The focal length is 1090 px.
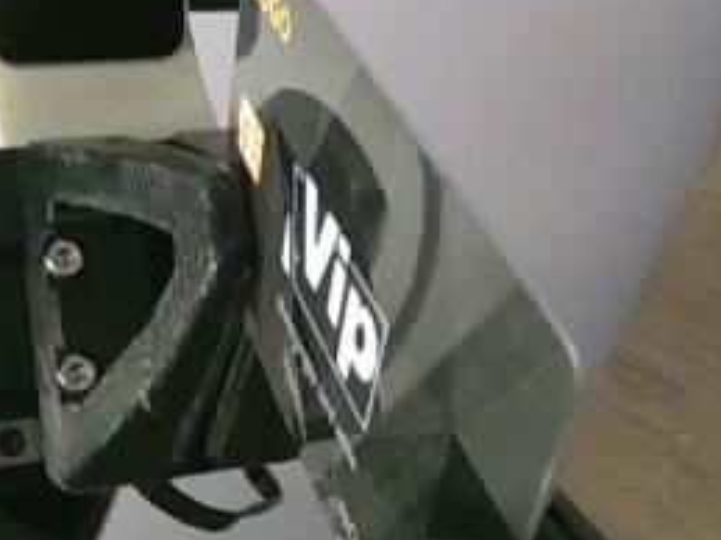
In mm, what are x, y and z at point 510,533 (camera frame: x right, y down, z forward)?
(12, 21, 87)

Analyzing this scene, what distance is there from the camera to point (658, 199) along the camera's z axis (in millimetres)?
740

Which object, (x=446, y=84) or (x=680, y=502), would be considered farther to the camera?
(x=446, y=84)

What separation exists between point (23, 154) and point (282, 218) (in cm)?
8.9

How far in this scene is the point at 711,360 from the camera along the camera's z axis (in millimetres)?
566

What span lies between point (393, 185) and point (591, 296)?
2.170 feet

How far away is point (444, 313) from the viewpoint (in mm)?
94

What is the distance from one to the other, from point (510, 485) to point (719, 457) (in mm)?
468

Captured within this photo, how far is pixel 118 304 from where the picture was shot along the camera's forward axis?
0.192m

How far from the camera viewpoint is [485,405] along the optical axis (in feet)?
0.289

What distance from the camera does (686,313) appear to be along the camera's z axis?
61.4 cm

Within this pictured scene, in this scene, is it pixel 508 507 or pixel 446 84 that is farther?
pixel 446 84

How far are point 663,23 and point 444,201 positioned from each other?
683 millimetres

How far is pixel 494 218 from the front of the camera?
2.393 feet

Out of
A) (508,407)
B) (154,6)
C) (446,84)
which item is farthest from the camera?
(446,84)

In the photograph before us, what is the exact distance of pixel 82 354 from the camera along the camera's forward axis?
0.619 ft

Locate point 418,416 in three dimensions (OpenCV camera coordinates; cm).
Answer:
(0.5, 1.3, 10.0)

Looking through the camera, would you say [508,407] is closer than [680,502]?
Yes

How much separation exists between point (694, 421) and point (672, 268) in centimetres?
12.5

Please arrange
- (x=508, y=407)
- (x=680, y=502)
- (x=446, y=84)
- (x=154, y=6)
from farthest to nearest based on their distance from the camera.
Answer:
(x=446, y=84), (x=680, y=502), (x=154, y=6), (x=508, y=407)

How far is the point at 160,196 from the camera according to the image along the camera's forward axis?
157mm

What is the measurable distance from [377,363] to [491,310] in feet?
0.078

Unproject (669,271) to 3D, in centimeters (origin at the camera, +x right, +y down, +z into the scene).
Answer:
(18.4, 0.0, 65.5)
